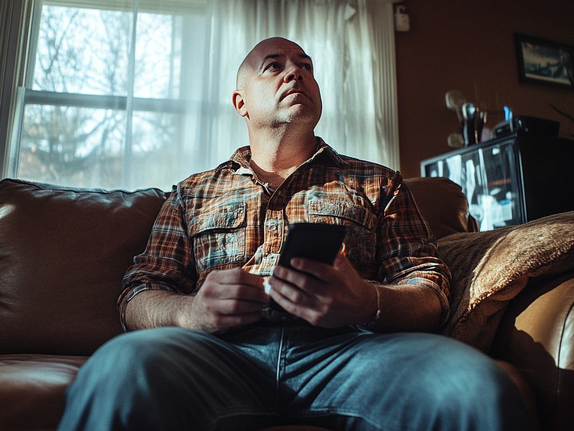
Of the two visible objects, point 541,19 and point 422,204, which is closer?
point 422,204

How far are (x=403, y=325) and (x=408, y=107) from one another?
2.46m

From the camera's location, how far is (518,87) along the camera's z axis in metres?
3.34

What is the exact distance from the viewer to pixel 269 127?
1.35 m

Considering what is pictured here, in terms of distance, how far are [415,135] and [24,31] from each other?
2.47 m

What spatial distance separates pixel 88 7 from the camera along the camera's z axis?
2677 mm

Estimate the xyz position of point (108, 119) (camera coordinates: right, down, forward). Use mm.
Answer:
(-1026, -554, 2598)

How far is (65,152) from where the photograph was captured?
253 cm

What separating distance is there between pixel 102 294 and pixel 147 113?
1657 millimetres

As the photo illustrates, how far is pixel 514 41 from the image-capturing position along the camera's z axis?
337 centimetres

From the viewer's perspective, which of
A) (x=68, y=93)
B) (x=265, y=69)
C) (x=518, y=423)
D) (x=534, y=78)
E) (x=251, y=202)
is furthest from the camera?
(x=534, y=78)

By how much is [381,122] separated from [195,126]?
3.90 feet

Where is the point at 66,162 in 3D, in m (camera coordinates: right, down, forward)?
(-1.23, -0.29, 2.52)

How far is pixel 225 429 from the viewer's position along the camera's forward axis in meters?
0.71

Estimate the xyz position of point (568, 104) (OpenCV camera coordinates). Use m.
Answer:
(2.18, -0.86, 3.52)

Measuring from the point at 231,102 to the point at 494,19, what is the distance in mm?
2101

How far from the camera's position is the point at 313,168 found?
1.24 meters

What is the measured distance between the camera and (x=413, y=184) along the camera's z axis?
5.36ft

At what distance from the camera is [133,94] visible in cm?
263

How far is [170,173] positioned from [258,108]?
1.38m

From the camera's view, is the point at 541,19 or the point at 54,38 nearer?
the point at 54,38

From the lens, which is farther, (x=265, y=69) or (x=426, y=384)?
(x=265, y=69)

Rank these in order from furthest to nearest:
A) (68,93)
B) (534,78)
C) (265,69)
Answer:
(534,78)
(68,93)
(265,69)
